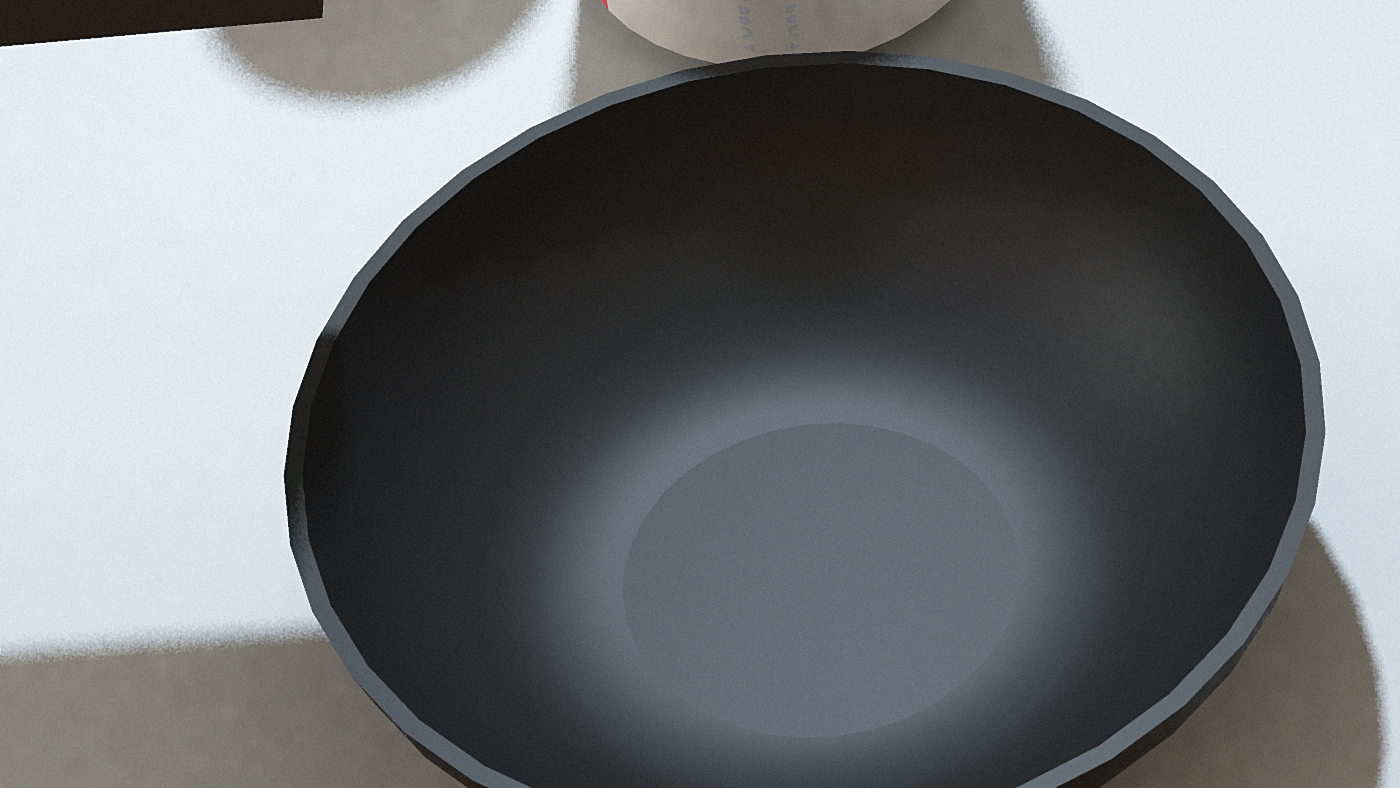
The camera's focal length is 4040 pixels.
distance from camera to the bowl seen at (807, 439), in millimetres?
687
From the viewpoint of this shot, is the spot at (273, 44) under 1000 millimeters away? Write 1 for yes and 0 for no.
1
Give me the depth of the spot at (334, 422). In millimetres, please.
657
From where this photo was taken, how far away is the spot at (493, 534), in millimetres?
673
